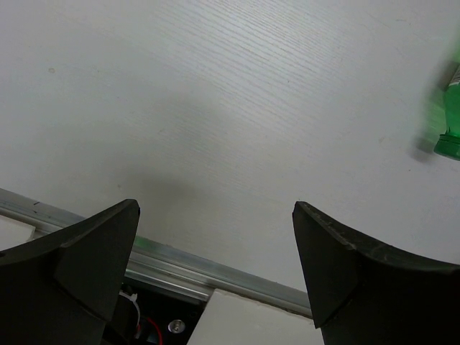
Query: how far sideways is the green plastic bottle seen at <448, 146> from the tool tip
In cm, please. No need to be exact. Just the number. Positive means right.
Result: 22
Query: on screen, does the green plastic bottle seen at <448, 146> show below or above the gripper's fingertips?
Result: above
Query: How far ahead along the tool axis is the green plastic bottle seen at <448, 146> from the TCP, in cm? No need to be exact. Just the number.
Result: 11
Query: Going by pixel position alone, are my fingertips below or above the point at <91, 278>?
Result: above
